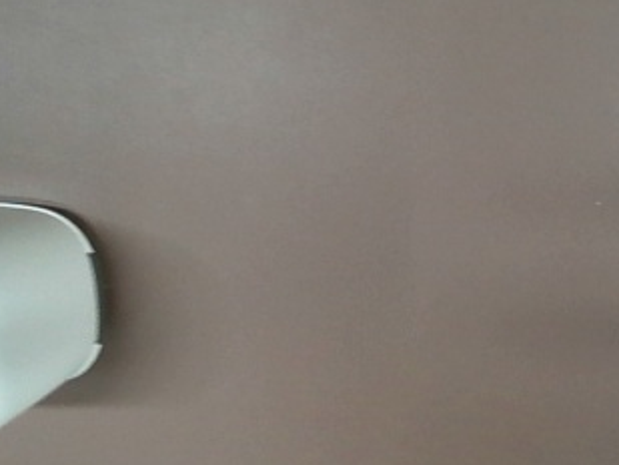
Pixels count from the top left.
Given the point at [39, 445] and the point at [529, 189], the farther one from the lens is the point at [39, 445].
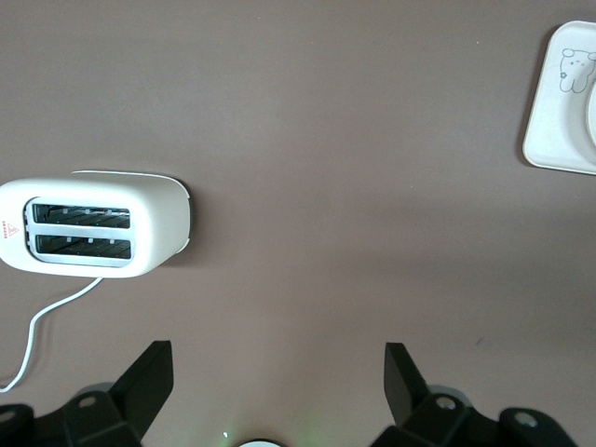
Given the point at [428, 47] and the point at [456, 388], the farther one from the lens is the point at [456, 388].
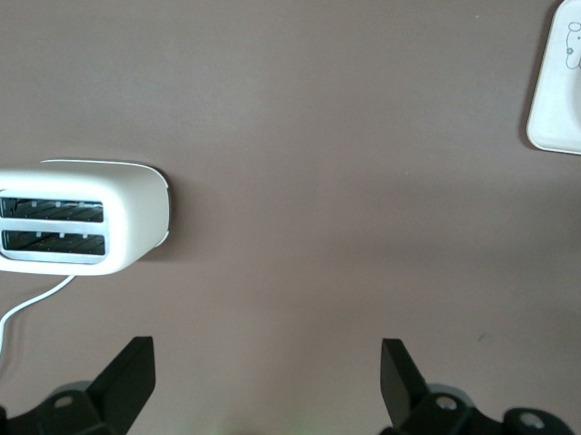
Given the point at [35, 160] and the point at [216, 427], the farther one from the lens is the point at [216, 427].
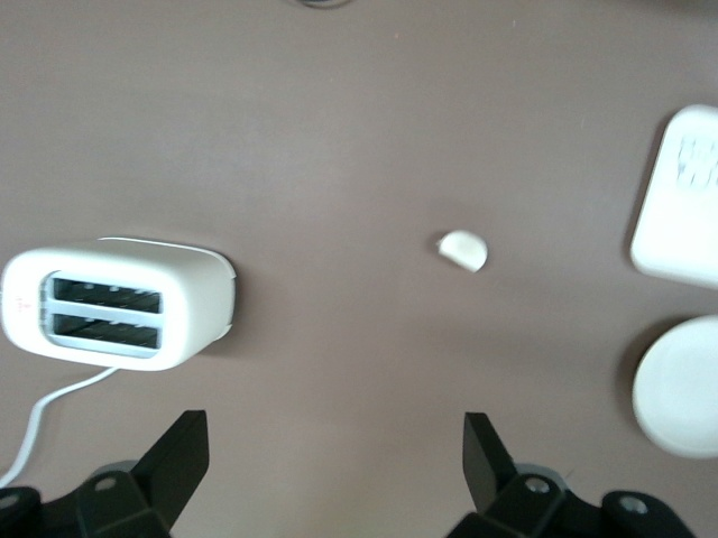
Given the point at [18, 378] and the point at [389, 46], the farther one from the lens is the point at [18, 378].
